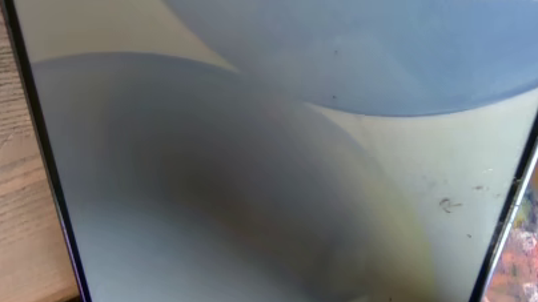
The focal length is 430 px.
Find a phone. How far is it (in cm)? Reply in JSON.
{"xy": [293, 95], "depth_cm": 6.0}
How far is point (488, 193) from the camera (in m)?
0.066
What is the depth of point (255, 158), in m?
0.065
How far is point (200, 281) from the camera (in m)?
0.077
